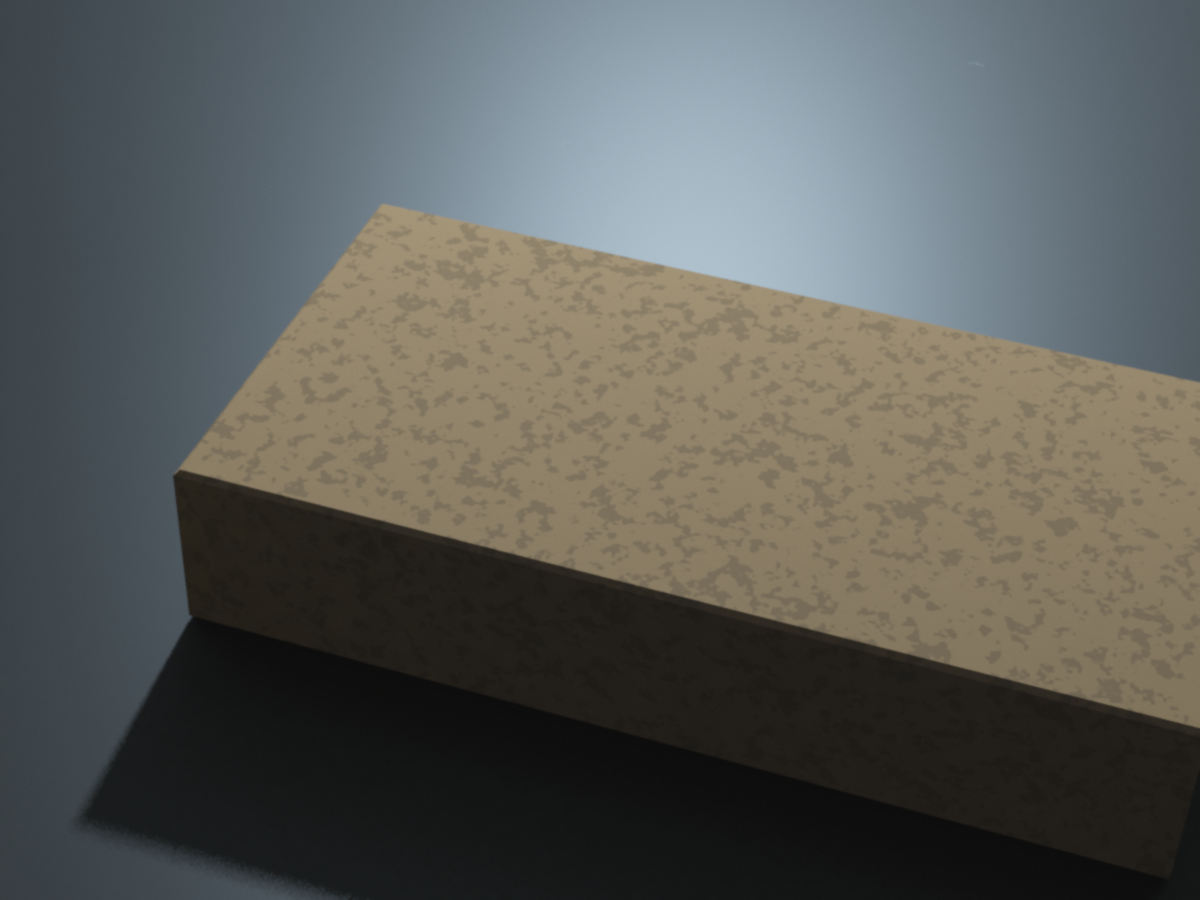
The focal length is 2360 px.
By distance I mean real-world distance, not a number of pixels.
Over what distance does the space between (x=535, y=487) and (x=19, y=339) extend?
11.9 cm

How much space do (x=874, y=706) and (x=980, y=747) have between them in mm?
15

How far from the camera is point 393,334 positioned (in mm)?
364

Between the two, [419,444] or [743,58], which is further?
[743,58]

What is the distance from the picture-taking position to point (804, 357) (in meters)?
0.362

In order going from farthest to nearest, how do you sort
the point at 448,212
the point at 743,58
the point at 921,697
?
the point at 743,58 > the point at 448,212 > the point at 921,697

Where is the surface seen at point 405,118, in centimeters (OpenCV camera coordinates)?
(-3.8, -6.6, 46.7)

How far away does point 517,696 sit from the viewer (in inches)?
13.45

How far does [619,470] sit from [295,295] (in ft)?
0.339

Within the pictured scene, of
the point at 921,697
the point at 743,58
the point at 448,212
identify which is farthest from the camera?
the point at 743,58

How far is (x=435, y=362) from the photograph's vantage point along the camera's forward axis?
1.176 feet

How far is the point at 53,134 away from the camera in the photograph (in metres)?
0.460

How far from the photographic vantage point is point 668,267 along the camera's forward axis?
380 millimetres

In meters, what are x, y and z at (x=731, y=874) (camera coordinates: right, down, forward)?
(0.018, 0.057, 0.320)

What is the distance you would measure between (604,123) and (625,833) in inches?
7.28

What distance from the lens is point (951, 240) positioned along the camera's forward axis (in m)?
0.439

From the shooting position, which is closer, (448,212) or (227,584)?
(227,584)

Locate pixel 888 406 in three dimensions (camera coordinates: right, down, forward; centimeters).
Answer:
(4.3, -0.7, 35.3)

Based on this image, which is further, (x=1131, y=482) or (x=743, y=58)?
(x=743, y=58)

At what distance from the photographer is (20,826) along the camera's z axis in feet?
1.060

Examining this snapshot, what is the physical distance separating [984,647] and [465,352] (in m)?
0.095

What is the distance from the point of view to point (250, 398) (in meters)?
0.351

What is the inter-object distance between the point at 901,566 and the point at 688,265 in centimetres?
11.9
